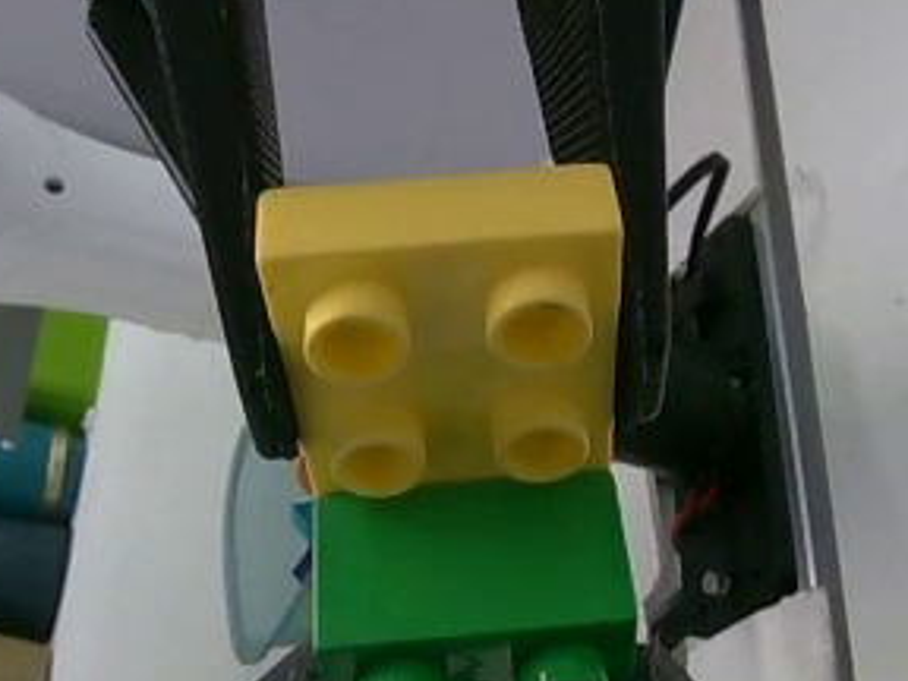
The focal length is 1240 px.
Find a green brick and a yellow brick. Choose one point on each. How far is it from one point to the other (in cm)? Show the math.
Green brick: at (477, 606), depth ≈ 12.3 cm
Yellow brick: at (439, 307), depth ≈ 11.0 cm
Difference across the image ≈ 2.8 cm
Depth difference = 12.3 - 11.0 = 1.3 cm
Straight-line distance = √(difference across the image² + depth difference²) = √(2.8² + 1.3²) = 3.1 cm
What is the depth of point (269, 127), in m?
0.133
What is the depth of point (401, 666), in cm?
12.4
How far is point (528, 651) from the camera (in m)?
0.125
